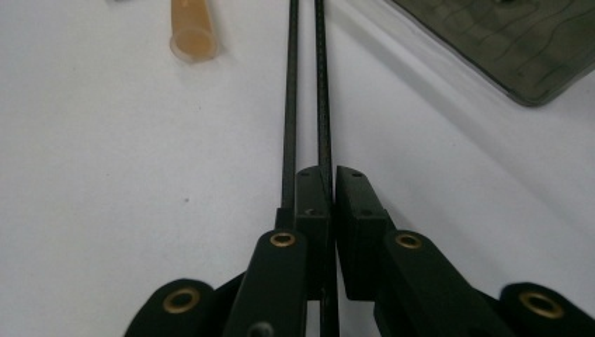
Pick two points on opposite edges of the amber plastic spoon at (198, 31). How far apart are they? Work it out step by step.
True span ≈ 1.9 cm
Edge pixels: (171, 31), (214, 31)
Apparent span = 214 − 171 = 43 px
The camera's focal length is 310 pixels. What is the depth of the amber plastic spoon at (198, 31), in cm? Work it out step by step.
Depth = focal length × true span ÷ apparent span = 310 × 1.9 ÷ 43 = 13.7 cm
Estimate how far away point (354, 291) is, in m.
0.076
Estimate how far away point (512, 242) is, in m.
0.113
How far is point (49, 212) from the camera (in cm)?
12.4
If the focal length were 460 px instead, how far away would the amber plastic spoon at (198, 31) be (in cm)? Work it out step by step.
Depth = focal length × true span ÷ apparent span = 460 × 1.9 ÷ 43 = 20.3 cm
